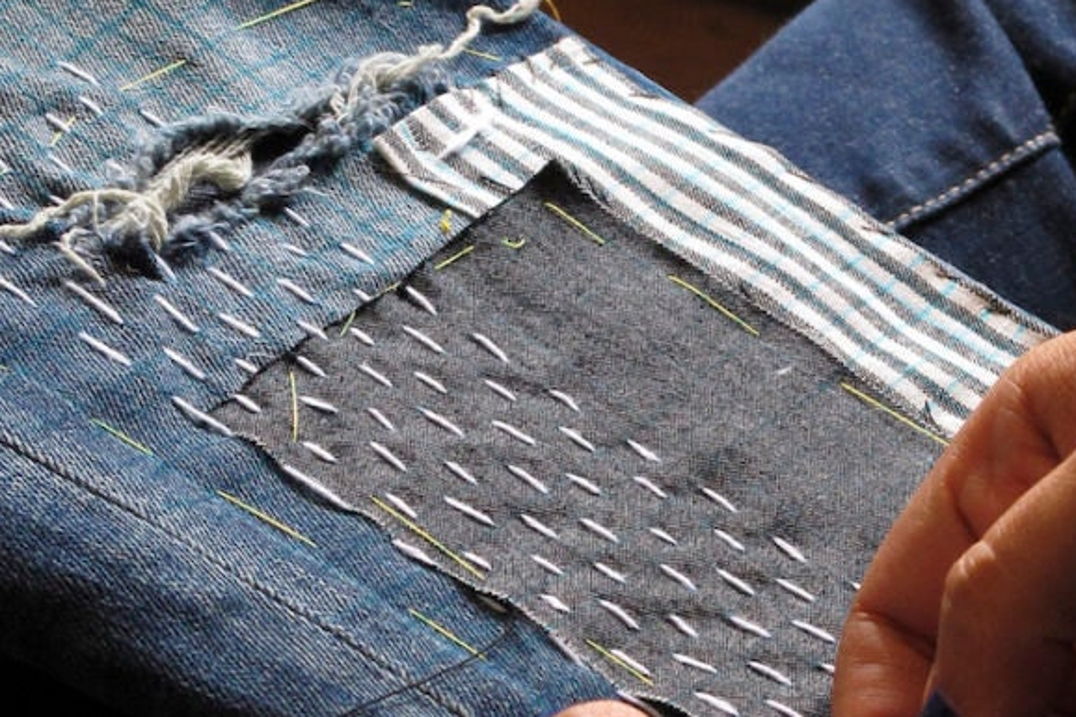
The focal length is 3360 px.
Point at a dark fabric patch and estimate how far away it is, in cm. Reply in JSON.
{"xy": [605, 457], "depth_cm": 50.7}
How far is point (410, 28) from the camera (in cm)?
54.8
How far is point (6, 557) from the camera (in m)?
0.47
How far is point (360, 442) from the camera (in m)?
0.50
